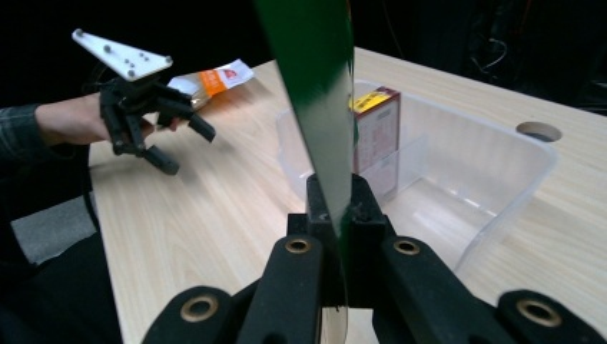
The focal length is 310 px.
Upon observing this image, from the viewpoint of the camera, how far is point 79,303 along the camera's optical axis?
1.252 ft

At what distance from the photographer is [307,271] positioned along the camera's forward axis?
61 mm

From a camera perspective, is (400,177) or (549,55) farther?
(549,55)

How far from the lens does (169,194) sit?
0.415 meters

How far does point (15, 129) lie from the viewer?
0.391 metres

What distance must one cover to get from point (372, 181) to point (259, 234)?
0.438 ft

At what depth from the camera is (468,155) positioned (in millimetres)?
309

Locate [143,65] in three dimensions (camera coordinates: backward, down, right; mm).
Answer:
(-348, -120, -179)

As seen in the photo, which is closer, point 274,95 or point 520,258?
point 520,258

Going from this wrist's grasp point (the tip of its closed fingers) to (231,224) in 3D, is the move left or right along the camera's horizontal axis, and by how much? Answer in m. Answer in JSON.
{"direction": "left", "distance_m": 0.091}

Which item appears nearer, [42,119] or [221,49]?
[42,119]

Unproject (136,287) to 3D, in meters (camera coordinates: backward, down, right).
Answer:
(-0.310, 0.116, -0.167)

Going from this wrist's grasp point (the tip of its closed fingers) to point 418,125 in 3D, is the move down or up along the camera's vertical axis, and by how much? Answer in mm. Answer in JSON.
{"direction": "up", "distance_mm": 58}

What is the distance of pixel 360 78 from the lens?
0.606m

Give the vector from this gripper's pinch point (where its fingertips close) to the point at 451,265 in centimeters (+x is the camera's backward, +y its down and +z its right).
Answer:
(-16.4, 7.7, 12.4)

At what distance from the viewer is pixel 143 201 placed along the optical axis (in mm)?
411

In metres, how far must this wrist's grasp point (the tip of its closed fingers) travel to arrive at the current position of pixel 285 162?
0.245

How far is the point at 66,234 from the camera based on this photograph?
130.8cm

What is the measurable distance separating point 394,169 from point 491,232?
0.122 meters

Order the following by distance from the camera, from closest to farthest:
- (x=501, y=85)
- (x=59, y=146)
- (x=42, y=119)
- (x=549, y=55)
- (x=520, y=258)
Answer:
(x=520, y=258)
(x=42, y=119)
(x=59, y=146)
(x=549, y=55)
(x=501, y=85)

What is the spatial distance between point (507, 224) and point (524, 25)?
1785 millimetres

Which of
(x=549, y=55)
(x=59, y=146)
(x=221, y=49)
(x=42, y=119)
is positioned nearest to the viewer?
(x=42, y=119)

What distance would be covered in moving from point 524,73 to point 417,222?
68.51 inches

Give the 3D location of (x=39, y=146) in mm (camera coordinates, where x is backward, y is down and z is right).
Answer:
(-408, -33, -349)

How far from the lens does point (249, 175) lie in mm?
420

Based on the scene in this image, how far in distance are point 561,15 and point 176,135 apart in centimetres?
167.6

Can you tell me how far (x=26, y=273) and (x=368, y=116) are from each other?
49.4 cm
